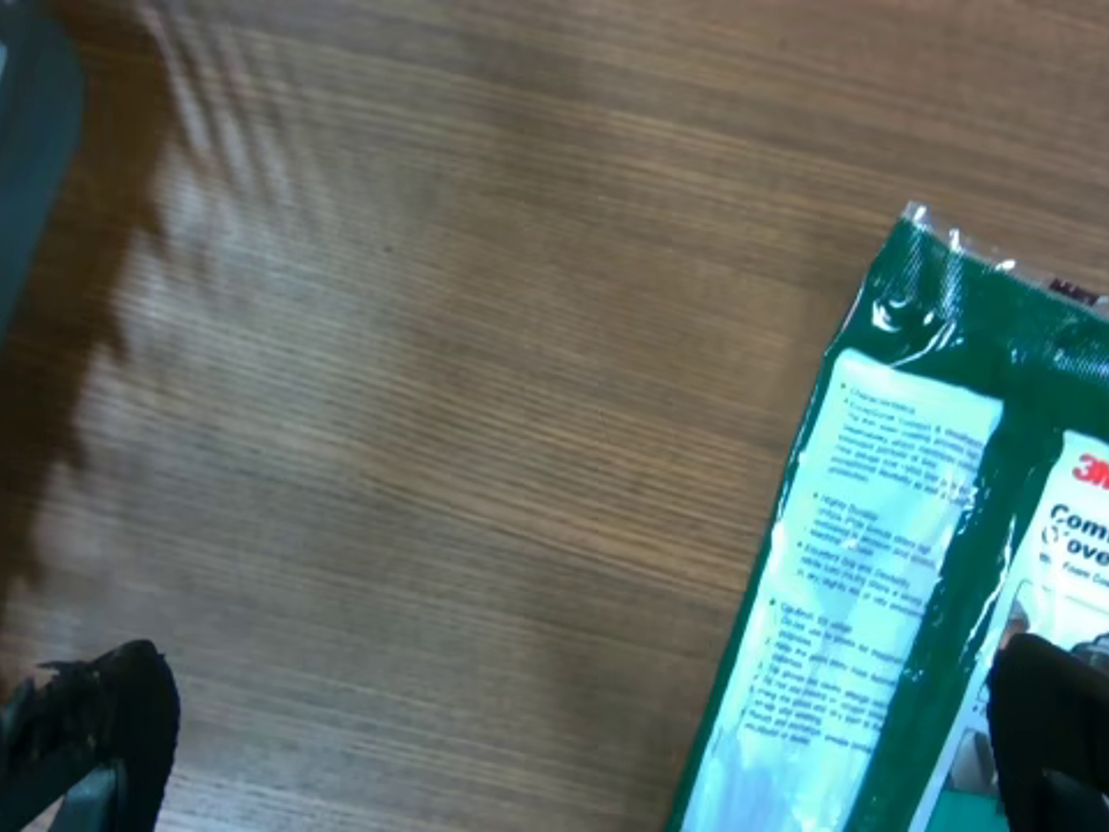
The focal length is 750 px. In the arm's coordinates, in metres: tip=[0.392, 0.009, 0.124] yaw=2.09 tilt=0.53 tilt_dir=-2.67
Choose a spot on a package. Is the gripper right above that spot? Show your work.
Package: at (1022, 472)
Spot straight below the gripper: (584, 559)
Error right in the image ≈ 0.129 m
Error up in the image ≈ 0.029 m
Image right, in the arm's axes = (cos(yaw), sin(yaw)) = (cos(2.09), sin(2.09)) = (-0.496, 0.868)
Image up, in the arm's axes = (-sin(yaw), cos(yaw)) = (-0.868, -0.496)
Move = error right × image right + error up × image up = 0.129 × (-0.496, 0.868) + 0.029 × (-0.868, -0.496) = (-0.089, 0.098) m
Goal = tip + move = (0.392, 0.009) + (-0.089, 0.098) = (0.303, 0.107) m
Distance to move = √((-0.089)² + 0.098²) = 0.132 m
Lined up (within 0.02 m)? 0.132 ≥ 0.02, so no
